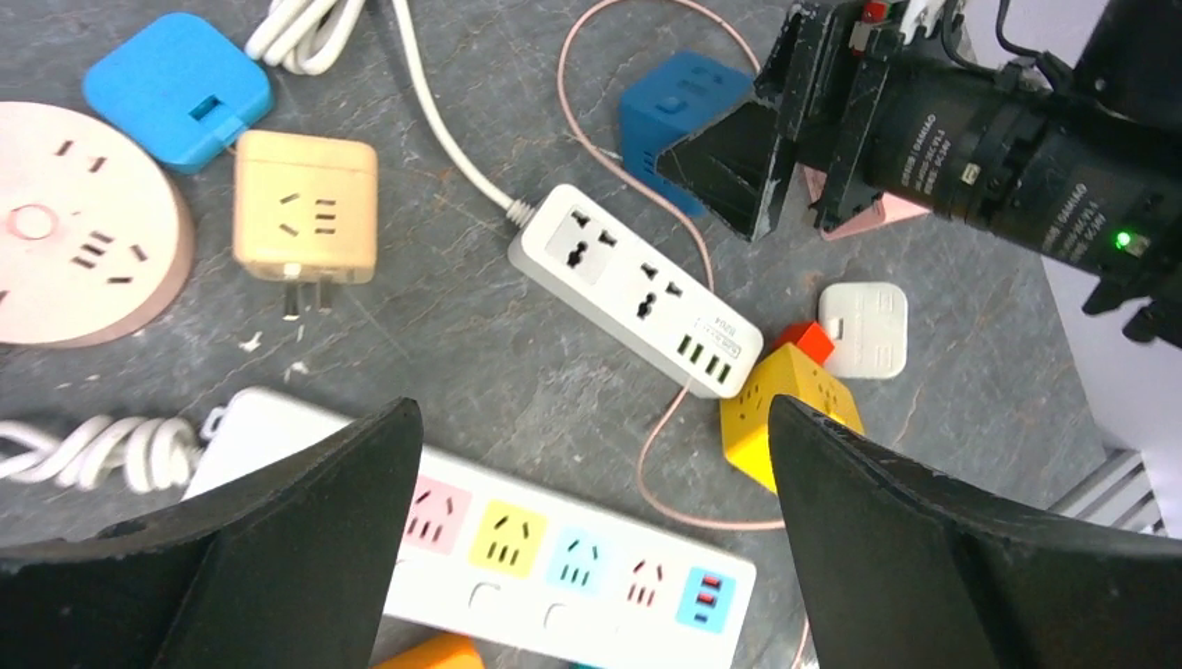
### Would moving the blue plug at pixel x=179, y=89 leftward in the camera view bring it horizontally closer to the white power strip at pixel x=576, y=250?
no

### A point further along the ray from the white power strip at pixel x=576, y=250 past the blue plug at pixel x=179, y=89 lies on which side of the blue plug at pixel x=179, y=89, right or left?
left

